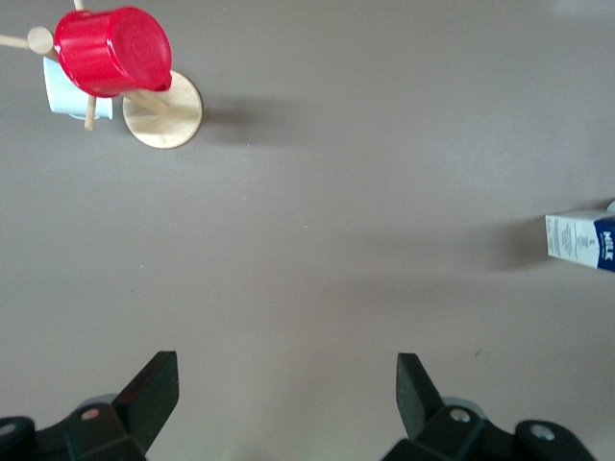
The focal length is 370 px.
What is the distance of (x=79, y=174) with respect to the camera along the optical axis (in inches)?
24.22

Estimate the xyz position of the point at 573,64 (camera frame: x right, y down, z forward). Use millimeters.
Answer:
(433, -280, 609)

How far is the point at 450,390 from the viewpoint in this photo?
68.0cm

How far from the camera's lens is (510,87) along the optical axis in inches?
24.08

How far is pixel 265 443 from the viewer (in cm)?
68.8

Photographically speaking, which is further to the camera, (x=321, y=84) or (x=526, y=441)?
(x=321, y=84)

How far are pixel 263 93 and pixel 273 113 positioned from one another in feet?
0.116

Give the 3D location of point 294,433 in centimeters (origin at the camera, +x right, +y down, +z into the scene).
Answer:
(-3.0, 36.9, 68.6)

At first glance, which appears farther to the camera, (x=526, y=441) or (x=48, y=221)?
(x=48, y=221)

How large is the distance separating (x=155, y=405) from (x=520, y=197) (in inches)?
26.23

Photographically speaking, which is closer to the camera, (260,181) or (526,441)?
(526,441)

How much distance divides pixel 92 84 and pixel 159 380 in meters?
0.308

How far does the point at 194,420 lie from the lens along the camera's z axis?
0.679 metres

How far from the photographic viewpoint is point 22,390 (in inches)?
26.12

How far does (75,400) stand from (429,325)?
652mm

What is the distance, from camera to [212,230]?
2.077 feet

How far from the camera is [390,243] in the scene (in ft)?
2.106
